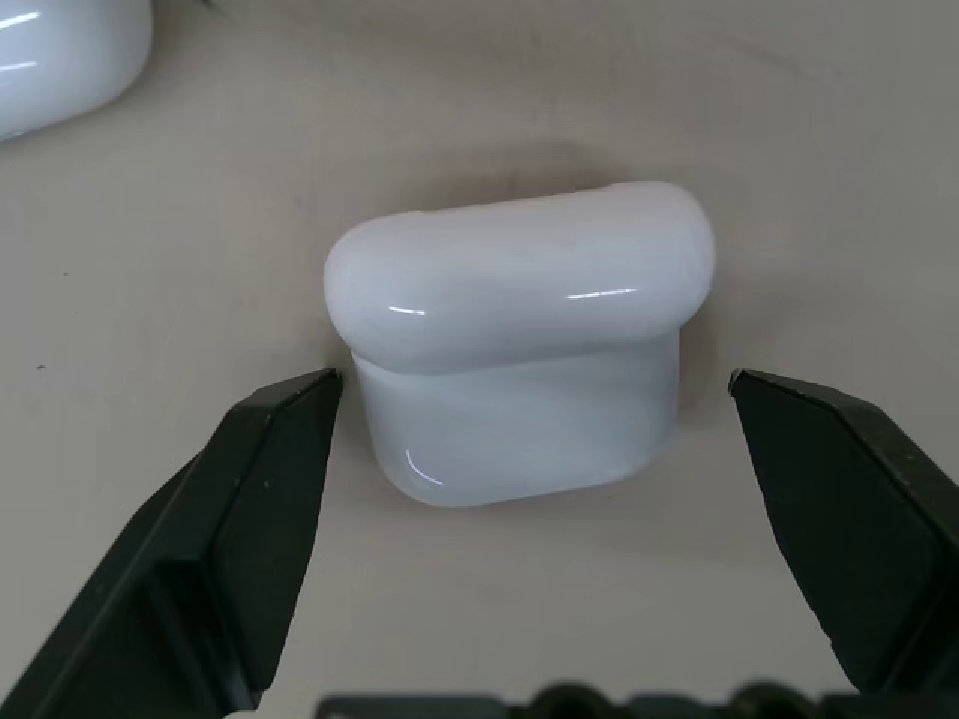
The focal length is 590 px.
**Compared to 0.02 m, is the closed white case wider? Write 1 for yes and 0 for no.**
1

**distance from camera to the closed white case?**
~0.080 m

